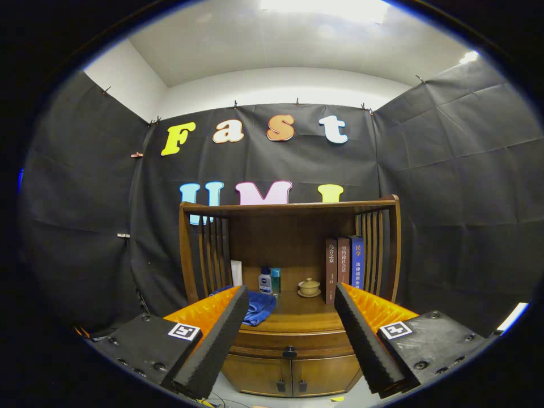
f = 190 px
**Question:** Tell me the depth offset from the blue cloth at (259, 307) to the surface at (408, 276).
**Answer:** about 32.6 centimeters

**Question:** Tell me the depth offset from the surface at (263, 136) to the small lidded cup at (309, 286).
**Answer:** about -62.1 centimeters

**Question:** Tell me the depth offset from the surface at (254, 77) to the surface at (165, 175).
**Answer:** about -25.3 centimeters

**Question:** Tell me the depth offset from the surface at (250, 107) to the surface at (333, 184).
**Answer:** about -19.5 centimeters

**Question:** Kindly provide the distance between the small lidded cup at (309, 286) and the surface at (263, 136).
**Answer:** about 109.8 centimeters

